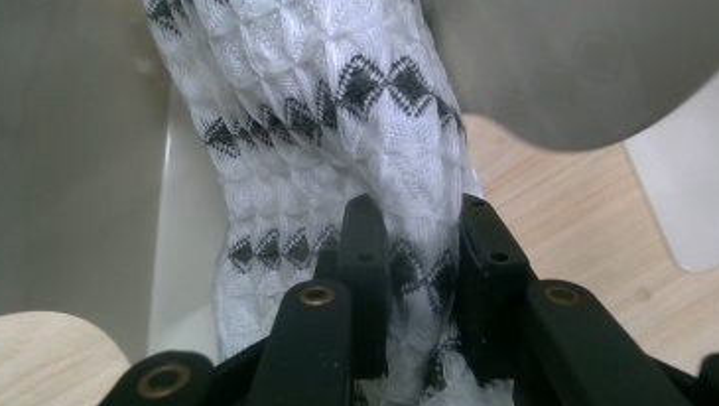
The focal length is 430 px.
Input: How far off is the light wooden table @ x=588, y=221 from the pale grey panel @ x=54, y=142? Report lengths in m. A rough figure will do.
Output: 0.21 m
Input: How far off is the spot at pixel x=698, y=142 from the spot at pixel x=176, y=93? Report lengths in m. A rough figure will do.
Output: 0.22 m
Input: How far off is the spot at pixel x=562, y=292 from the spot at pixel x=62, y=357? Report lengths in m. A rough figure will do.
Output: 0.16 m
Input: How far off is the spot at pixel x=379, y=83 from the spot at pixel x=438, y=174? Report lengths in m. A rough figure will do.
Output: 0.02 m
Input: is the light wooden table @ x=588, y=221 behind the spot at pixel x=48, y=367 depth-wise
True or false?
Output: true
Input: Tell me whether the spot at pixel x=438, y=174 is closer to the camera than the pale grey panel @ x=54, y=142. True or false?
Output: true
